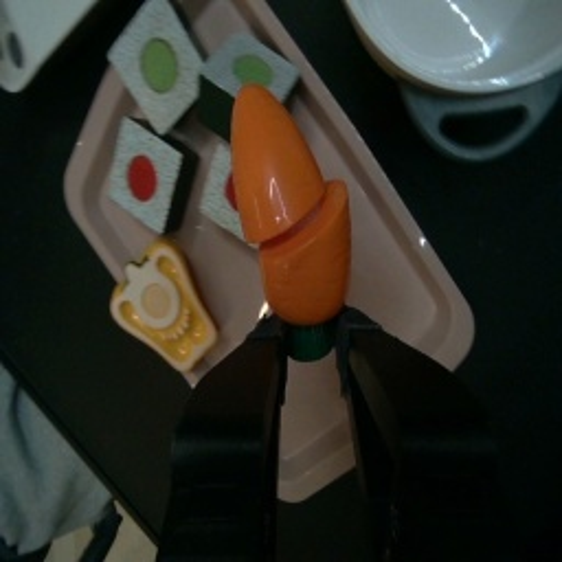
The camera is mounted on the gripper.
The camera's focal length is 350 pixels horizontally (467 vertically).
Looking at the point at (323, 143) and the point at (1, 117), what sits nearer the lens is the point at (323, 143).
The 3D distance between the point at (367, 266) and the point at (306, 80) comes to 81 millimetres.
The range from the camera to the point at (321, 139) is 183 millimetres.
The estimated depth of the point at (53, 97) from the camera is 213 millimetres.
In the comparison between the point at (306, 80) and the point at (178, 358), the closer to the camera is the point at (306, 80).
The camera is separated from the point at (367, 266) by 193 millimetres.
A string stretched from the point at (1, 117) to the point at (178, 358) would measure 167 millimetres.
